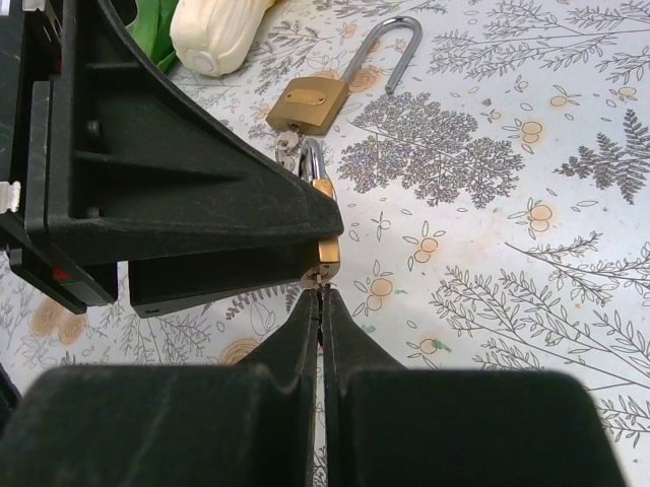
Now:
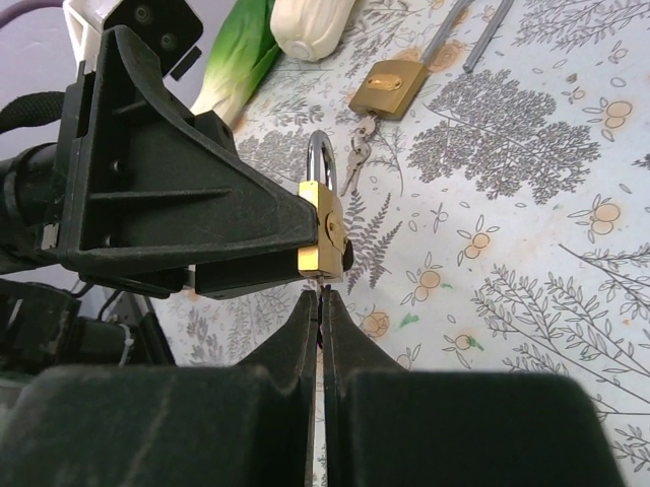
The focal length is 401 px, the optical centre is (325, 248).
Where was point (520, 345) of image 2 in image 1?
[487, 340]
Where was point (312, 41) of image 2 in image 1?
[218, 53]
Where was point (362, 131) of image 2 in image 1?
[284, 144]
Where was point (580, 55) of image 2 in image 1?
[490, 84]
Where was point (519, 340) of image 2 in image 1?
[485, 336]
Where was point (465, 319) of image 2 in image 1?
[426, 322]
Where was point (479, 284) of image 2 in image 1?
[435, 287]
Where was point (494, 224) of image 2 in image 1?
[439, 229]
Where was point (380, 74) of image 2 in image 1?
[300, 89]
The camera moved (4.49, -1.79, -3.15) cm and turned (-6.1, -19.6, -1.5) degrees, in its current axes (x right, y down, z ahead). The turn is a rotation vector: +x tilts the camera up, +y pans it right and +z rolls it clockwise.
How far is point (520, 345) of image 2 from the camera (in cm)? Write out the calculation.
In image 1: (487, 340)
Lens distortion: small
Corrected for the turn = (487, 340) rotated by (6.1, 19.6, 1.5) degrees = (672, 319)
Parallax in x = 672 − 520 = 152 px
Pixels from centre = 672 − 325 = 347 px
Depth = (focal length × move right − pixels from centre × move ahead) ÷ parallax = (401 × 4.49 − 347 × (-3.15)) ÷ 152 = (1800.49 − (-1093.05)) ÷ 152 = 2893.54 ÷ 152 = 19.0 cm
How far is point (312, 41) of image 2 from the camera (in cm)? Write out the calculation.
In image 1: (218, 53)
Lens distortion: small
Corrected for the turn = (218, 53) rotated by (6.1, 19.6, 1.5) degrees = (362, 3)
Parallax in x = 362 − 312 = 50 px
Pixels from centre = 362 − 325 = 37 px
Depth = (focal length × move right − pixels from centre × move ahead) ÷ parallax = (401 × 4.49 − 37 × (-3.15)) ÷ 50 = (1800.49 − (-116.55)) ÷ 50 = 1917.04 ÷ 50 = 38.3 cm
